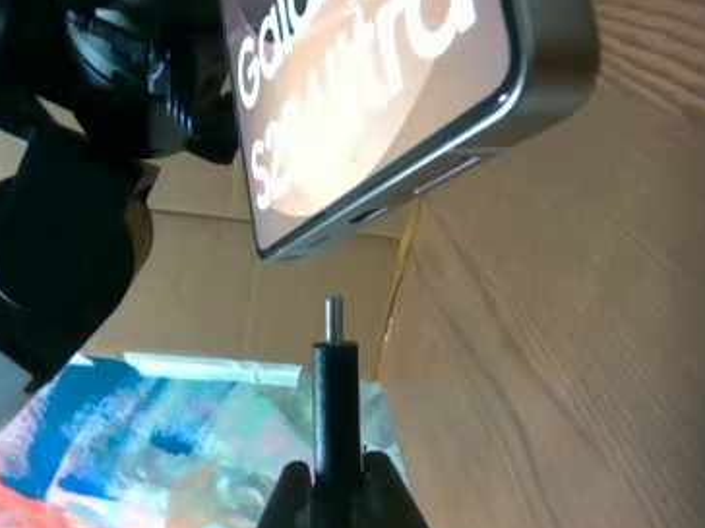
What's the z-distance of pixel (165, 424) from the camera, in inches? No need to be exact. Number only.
34
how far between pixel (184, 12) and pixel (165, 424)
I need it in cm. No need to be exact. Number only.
80
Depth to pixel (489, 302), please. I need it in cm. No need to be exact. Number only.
53
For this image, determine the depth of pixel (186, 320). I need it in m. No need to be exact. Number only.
0.79
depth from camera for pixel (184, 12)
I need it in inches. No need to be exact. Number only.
6
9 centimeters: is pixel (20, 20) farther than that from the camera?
yep
